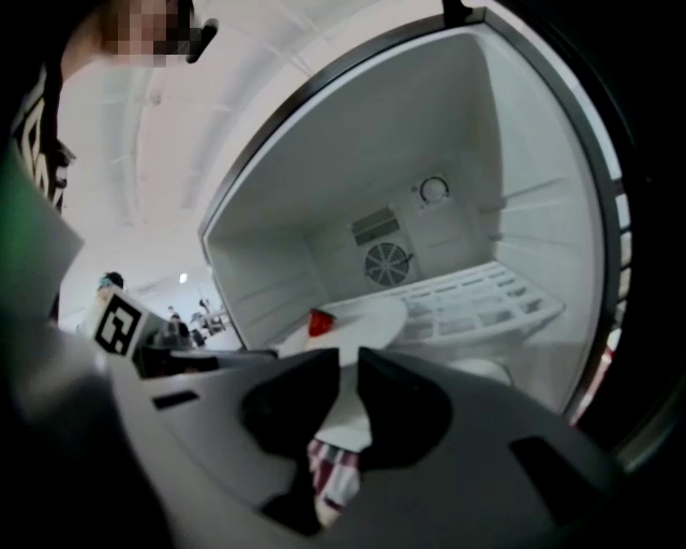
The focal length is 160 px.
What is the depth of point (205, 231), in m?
0.181
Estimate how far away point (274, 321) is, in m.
0.260
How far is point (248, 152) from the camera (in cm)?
10.8
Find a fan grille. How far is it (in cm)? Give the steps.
Location: (387, 262)
Endpoints: (366, 257), (407, 271)
Size in pixels = √((407 - 366)² + (271 - 257)²) = 43 px
Real size ≈ 8.1 cm
Depth = focal length × real size / size in pixels = 160 × 8.1 / 43 = 30.1 cm
